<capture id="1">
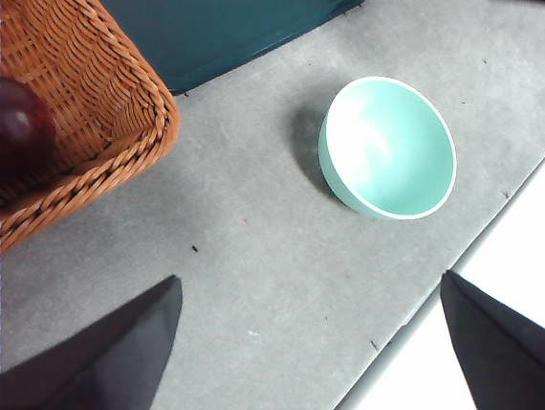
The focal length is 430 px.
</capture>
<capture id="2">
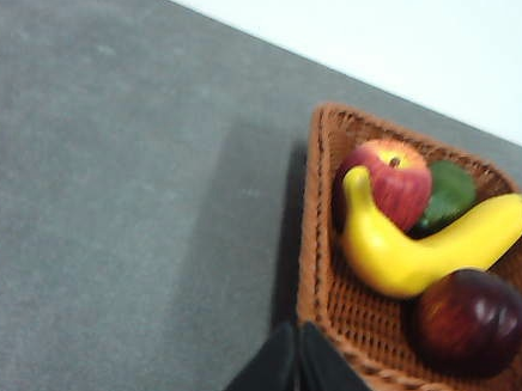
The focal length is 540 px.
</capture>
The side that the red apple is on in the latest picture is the right.
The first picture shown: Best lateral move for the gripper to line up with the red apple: left.
